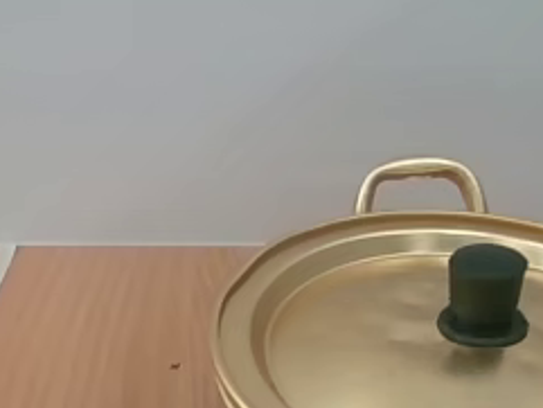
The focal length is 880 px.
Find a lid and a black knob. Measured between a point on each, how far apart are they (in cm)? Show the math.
Lid: at (458, 364), depth ≈ 26.2 cm
Black knob: at (487, 273), depth ≈ 26.1 cm
Difference in the image plane ≈ 2.8 cm
Depth difference = 26.2 - 26.1 = 0.1 cm
Straight-line distance = √(difference in the image plane² + depth difference²) = √(2.8² + 0.1²) = 2.8 cm
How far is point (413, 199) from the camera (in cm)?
47.9
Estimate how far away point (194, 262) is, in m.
0.483
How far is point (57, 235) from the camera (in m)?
0.500
